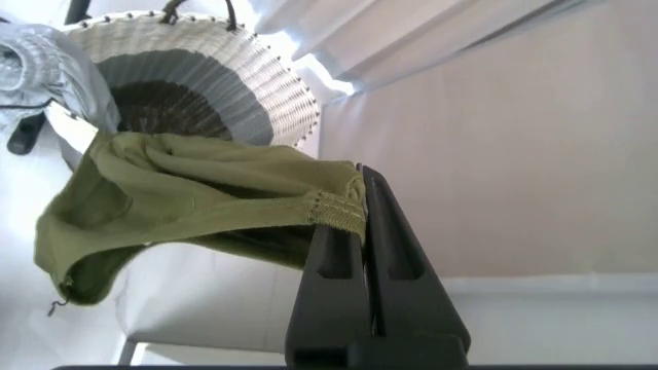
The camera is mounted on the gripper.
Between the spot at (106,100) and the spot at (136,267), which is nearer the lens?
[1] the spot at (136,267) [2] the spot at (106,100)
2
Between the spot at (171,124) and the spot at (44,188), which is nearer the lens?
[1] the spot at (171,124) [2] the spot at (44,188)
2
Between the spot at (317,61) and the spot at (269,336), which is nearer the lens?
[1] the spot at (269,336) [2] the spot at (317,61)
1
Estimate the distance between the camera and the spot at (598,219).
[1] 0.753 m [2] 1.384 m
1
